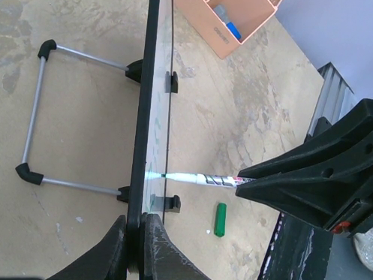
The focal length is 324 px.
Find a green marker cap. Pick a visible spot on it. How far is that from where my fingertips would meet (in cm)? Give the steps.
Where the fingertips would meet: pixel (141, 222), depth ~ 14.8 cm
Green marker cap: pixel (219, 219), depth ~ 40.6 cm
Forward = object depth - fingertip depth = 40.6 - 14.8 = 25.8 cm
Right of the fingertips ~ 8.5 cm
Down from the fingertips ~ 4.0 cm
Straight-line distance = sqrt(forward**2 + right**2 + down**2) = sqrt(25.8**2 + 8.5**2 + 4.0**2) = 27.5 cm
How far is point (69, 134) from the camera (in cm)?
33.3
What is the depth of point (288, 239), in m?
0.471
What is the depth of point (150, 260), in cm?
9.3
